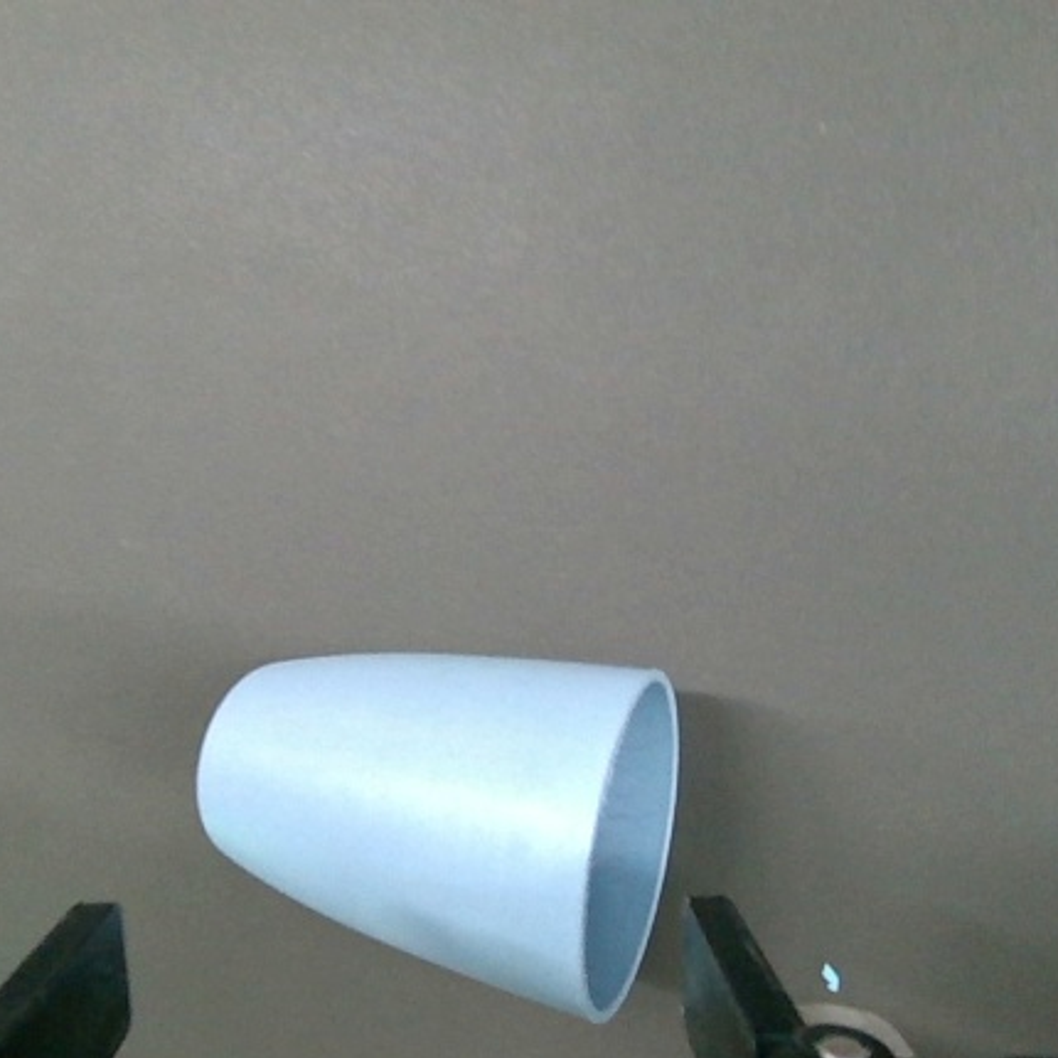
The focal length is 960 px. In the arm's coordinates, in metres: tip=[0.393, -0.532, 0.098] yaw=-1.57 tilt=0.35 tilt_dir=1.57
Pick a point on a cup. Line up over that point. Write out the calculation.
Cup: pixel (439, 825)
Spot straight below the gripper: (467, 896)
Error right in the picture ≈ -0.006 m
Error up in the picture ≈ 0.014 m
Picture right, in the arm's axes = (cos(yaw), sin(yaw)) = (cos(-1.57), sin(-1.57)) = (0.001, -1.000)
Picture up, in the arm's axes = (-sin(yaw), cos(yaw)) = (1.000, 0.001)
Move = error right * picture right + error up * picture up = -0.006 * (0.001, -1.000) + 0.014 * (1.000, 0.001) = (0.014, 0.006) m
Target = tip + move = (0.393, -0.532) + (0.014, 0.006) = (0.407, -0.526) m
Distance to move = sqrt(0.014^2 + 0.006^2) = 0.015 m
Lined up before moving (within 0.02 m)? 0.015 < 0.02, so yes
